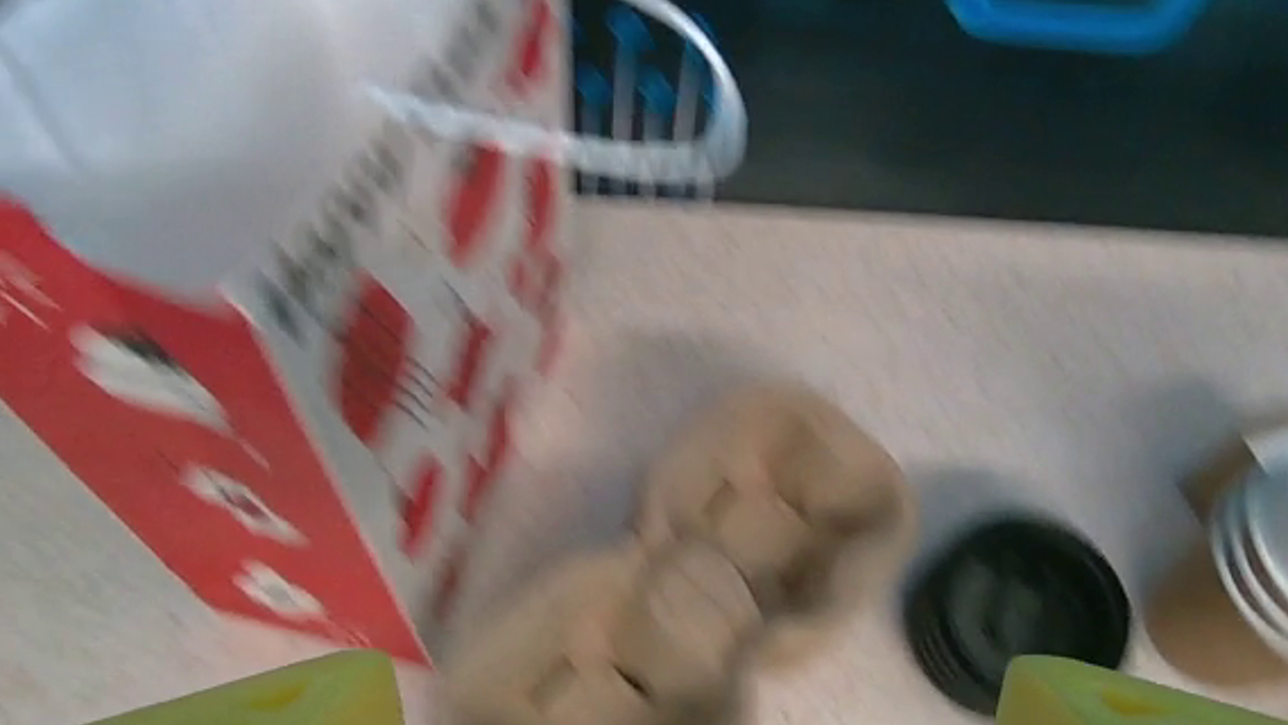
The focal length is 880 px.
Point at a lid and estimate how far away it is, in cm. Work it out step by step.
Location: (1019, 585)
Endpoints: (910, 646), (1112, 571)
Apparent size = √((1112 - 910)² + (646 - 571)²) = 215 px
True size ≈ 9.7 cm
Depth = focal length · true size / apparent size = 880 · 9.7 / 215 = 39.7 cm
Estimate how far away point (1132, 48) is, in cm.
48.6
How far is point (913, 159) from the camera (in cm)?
54.9
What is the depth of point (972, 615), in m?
0.397
